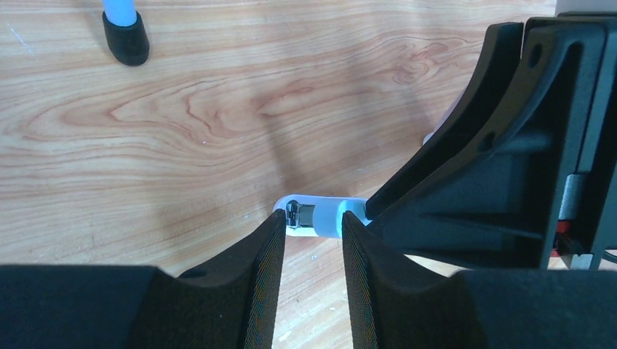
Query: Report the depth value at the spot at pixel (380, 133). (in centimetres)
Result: ~25.5 cm.
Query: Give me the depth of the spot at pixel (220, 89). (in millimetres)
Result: ~198 mm.
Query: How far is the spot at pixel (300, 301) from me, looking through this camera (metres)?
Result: ~0.213 m.
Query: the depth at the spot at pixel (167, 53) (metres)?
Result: ~0.185 m.
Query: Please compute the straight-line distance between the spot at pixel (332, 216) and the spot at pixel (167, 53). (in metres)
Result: ~0.137 m.
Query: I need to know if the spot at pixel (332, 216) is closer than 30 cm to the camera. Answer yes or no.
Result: Yes.
